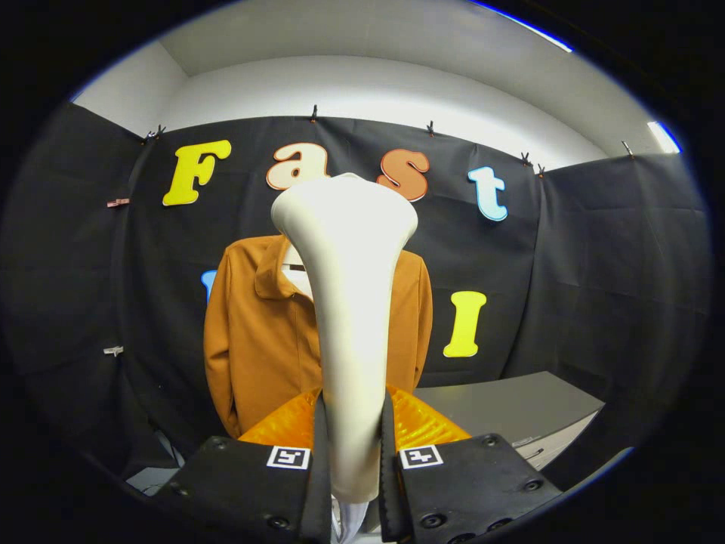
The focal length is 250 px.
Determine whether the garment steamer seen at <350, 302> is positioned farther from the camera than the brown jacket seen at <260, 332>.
no
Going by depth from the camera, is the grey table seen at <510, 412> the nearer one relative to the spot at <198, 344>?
yes
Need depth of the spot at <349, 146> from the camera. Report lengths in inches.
36.6in
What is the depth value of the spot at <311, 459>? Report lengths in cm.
5.8cm
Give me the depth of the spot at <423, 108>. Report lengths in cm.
100.1cm
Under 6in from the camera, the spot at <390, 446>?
yes
